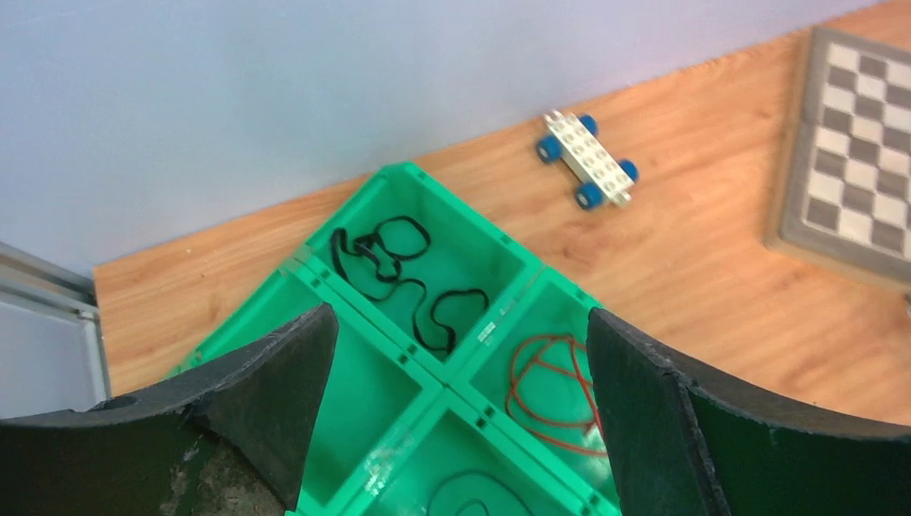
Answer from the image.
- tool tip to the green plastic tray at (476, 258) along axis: 19 centimeters.
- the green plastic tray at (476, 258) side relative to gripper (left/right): Right.
